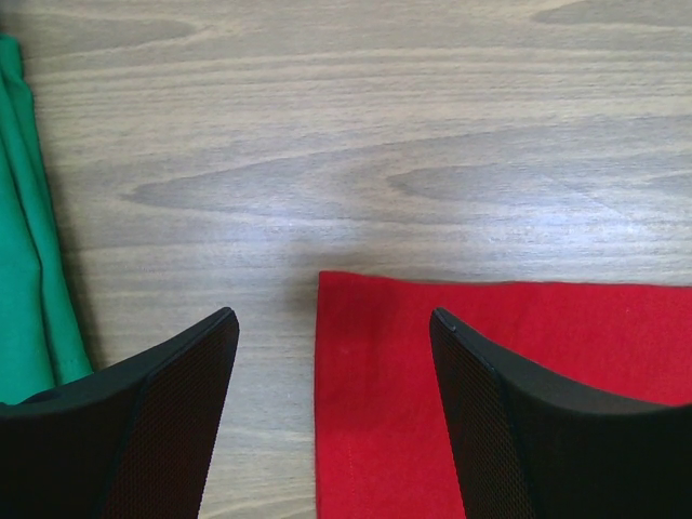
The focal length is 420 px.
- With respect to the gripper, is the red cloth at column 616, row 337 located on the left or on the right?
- Right
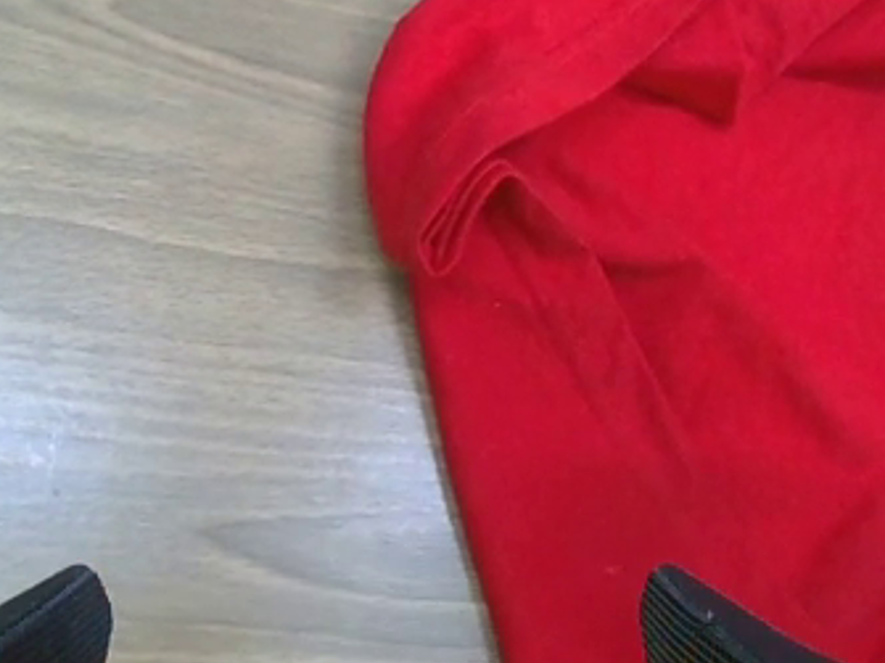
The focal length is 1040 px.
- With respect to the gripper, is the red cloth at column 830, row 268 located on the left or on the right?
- Right
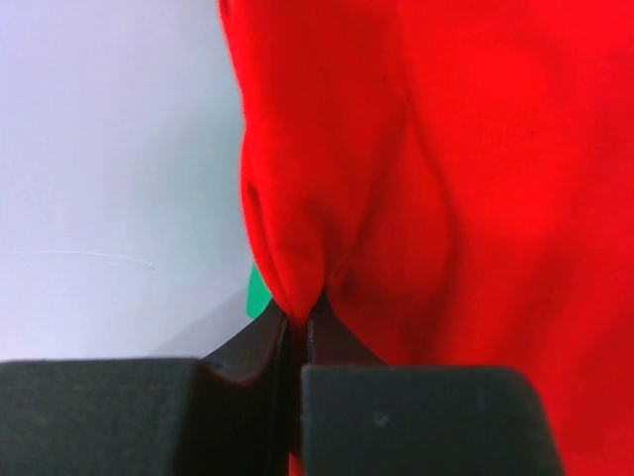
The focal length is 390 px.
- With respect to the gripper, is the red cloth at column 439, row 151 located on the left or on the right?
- Right
